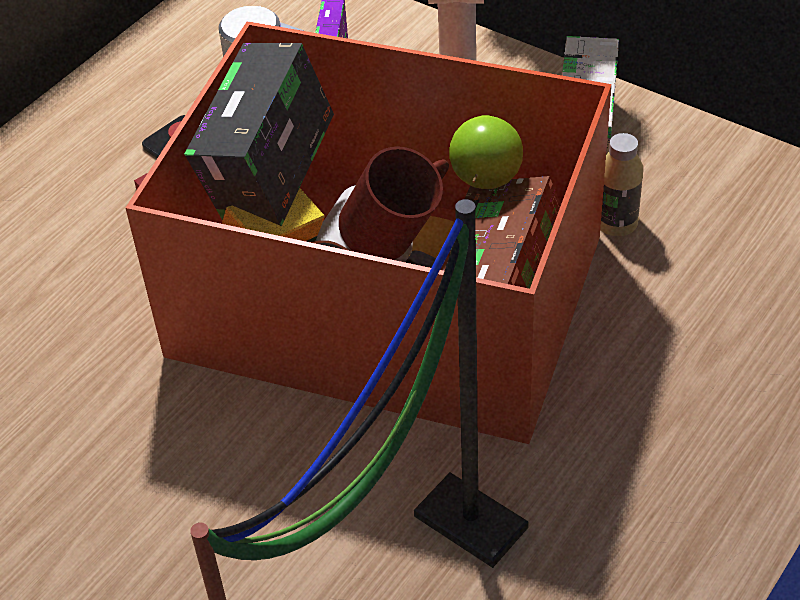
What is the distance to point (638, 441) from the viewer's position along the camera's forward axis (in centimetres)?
145.2

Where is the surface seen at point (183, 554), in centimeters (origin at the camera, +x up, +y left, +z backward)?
(-24.1, 20.5, -138.7)

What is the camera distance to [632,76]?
6.898 ft

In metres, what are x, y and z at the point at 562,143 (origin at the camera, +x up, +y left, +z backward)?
(0.166, -0.172, -1.553)

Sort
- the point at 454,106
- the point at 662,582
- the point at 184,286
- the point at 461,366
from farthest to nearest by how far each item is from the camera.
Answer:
the point at 454,106 → the point at 184,286 → the point at 662,582 → the point at 461,366

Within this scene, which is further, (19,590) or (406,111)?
(406,111)

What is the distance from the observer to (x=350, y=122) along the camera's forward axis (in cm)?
163.3

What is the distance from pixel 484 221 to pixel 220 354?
1.002 ft

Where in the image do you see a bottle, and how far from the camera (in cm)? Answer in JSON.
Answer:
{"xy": [621, 186], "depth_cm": 158.8}

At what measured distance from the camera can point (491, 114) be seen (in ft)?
5.106

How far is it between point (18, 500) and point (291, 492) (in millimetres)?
470

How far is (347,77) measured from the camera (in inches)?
62.40

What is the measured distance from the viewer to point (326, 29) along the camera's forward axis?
1.811m

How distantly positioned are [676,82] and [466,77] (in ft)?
2.044

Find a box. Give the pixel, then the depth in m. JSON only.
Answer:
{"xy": [261, 131], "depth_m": 1.400}

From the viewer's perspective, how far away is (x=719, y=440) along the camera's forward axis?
1448mm

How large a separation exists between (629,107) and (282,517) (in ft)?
2.312

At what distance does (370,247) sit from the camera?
147.2 cm

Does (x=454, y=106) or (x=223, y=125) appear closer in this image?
(x=223, y=125)
